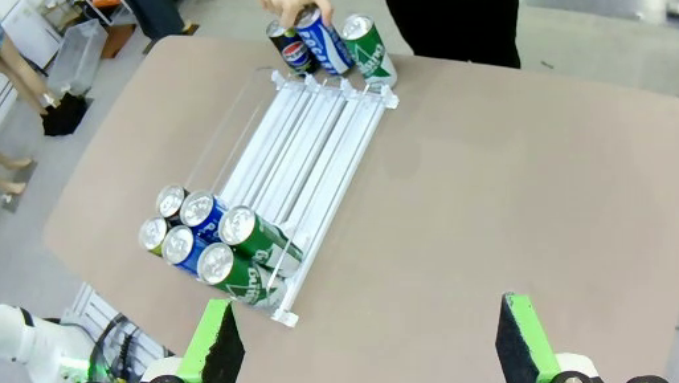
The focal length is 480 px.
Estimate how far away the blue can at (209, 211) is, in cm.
61.2
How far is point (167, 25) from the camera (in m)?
2.57
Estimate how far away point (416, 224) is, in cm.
63.4
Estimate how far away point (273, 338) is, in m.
0.61
